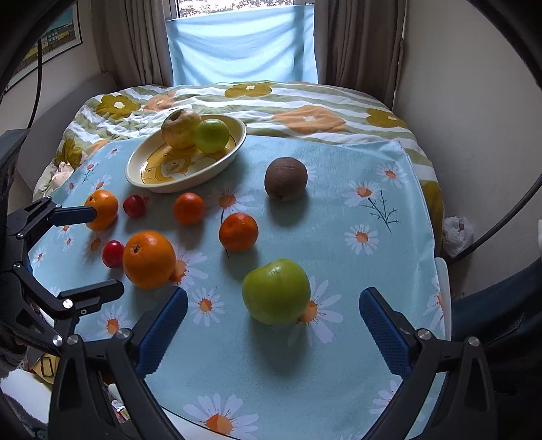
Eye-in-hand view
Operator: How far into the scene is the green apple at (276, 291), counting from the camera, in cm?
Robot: 13.6 centimeters
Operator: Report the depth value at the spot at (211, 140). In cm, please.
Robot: 26.5 centimeters
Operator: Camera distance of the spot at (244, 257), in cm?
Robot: 20.5 centimeters
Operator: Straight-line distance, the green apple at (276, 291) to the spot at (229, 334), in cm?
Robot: 6.7 centimeters
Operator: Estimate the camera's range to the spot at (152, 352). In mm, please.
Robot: 64 millimeters
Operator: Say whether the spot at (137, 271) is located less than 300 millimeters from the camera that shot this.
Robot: Yes
